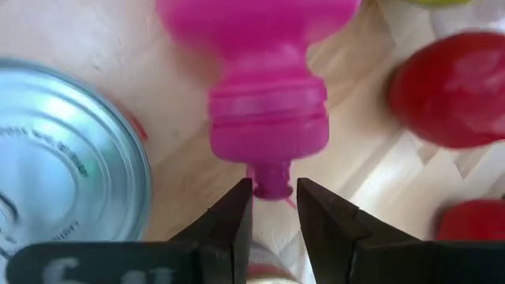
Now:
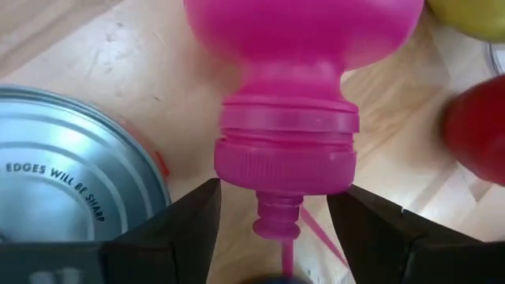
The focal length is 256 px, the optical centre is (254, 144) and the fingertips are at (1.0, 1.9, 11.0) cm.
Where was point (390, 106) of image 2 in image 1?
[337, 73]
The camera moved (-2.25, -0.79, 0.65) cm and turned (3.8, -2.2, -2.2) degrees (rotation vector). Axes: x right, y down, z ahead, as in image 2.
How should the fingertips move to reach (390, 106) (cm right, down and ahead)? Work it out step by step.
Match in image 1: (337, 73)
Lens distortion: small
Without the rotation = (337, 73) rotated by (-3.8, 2.2, 2.2) degrees = (349, 94)
Shift in x = 349 - 390 = -41 px
Pixels from centre = 349 - 254 = 95 px
Depth = (focal length × move right - pixels from centre × move ahead) / shift = (256 × (-2.25) - 95 × 0.65) / (-41) = (-576 - 61.75) / (-41) = -637.75 / (-41) = 15.6 cm
Right of the camera = (x - centre x) × depth / focal length = (390 - 254) × 15.6 / 256 = 8.3 cm
Down from the camera = (y - centre y) × depth / focal length = (106 - 144) × 15.6 / 256 = -2.3 cm
Offset = (right, down, depth) - fingertips = (8.3, -2.3, 15.6) - (1.0, 1.9, 11.0) = (7.3, -4.2, 4.6) cm
If I closed now, would that point be between the fingertips? no
